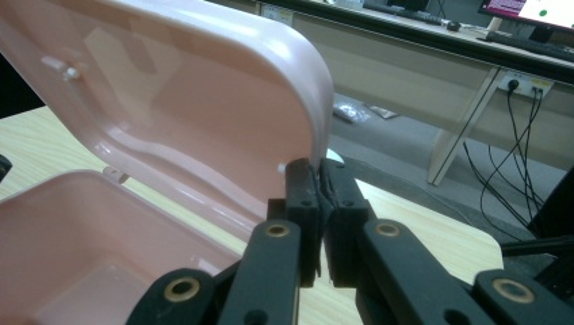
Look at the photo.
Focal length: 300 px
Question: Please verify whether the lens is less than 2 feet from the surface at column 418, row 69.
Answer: nope

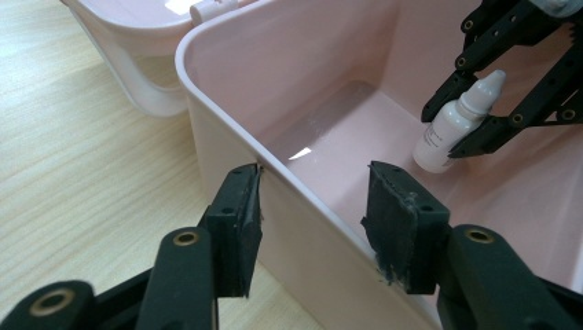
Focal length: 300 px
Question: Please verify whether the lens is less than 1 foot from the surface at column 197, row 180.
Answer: yep

